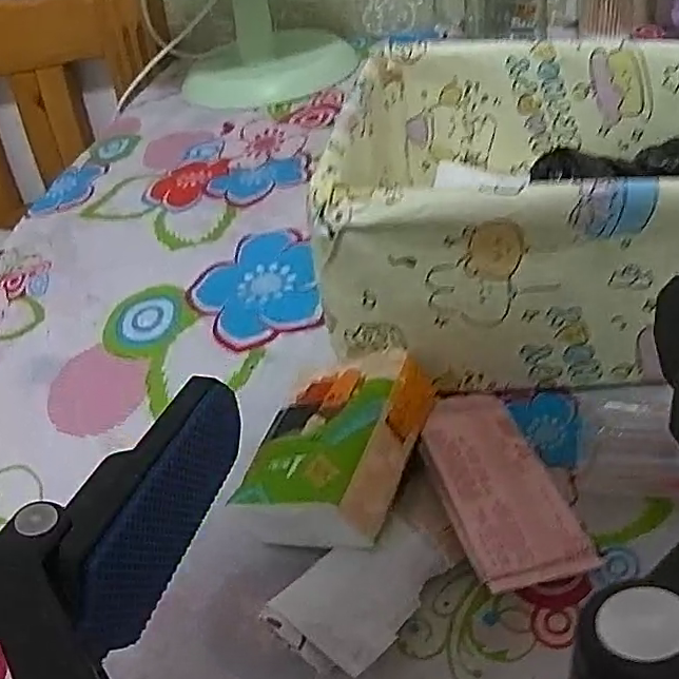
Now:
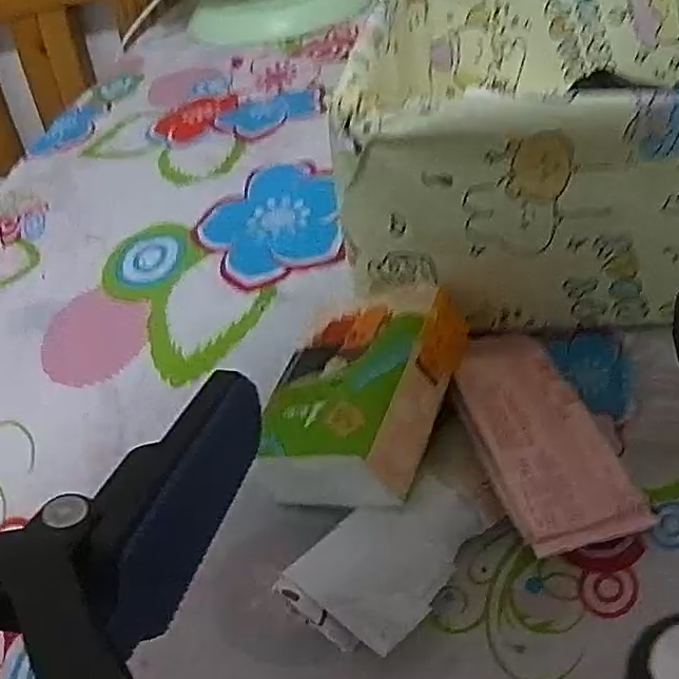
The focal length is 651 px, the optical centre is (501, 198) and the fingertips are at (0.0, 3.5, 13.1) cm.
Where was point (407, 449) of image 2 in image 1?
[377, 497]
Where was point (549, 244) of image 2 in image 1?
[506, 315]
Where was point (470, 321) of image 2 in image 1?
[437, 383]
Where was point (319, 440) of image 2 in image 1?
[299, 489]
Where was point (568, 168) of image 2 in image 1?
[520, 249]
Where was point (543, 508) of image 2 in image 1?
[498, 550]
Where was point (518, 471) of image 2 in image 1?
[476, 518]
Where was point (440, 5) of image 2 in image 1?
[414, 85]
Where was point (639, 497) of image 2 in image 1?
[587, 541]
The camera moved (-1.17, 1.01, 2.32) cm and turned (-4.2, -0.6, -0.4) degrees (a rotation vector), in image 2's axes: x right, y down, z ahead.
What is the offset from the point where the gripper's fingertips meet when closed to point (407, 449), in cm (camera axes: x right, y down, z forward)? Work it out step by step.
Same point in image 1: (377, 497)
Lens distortion: too large to triangulate
Depth by eye ≈ 16.7 cm
Right of the camera ≈ -2.6 cm
Down from the camera ≈ 6.8 cm
From the fingertips = (right, down, depth) − fingertips = (-2.6, 6.8, 16.7) − (0.0, 3.5, 13.1) = (-2.6, 3.3, 3.6) cm
Between the fingers? no
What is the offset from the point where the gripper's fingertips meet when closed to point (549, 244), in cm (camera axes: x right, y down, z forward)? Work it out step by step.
Same point in image 1: (506, 315)
Lens distortion: small
Without the rotation = (506, 315) rotated by (4.2, 0.6, 0.4) degrees = (512, 266)
Parallax in x = 512 − 549 = -37 px
Pixels from centre = 512 − 501 = 11 px
Depth = (focal length × move right − pixels from centre × move ahead) / parallax = (651 × (-1.17) − 11 × 2.32) / (-37) = (-761.67 − 25.52) / (-37) = -787.19 / (-37) = 21.3 cm
Right of the camera = (x − centre x) × depth / focal length = (549 − 501) × 21.3 / 651 = 1.6 cm
Down from the camera = (y − centre y) × depth / focal length = (244 − 198) × 21.3 / 651 = 1.5 cm
From the fingertips = (right, down, depth) − fingertips = (1.6, 1.5, 21.3) − (0.0, 3.5, 13.1) = (1.6, -2.0, 8.2) cm
Between the fingers? no
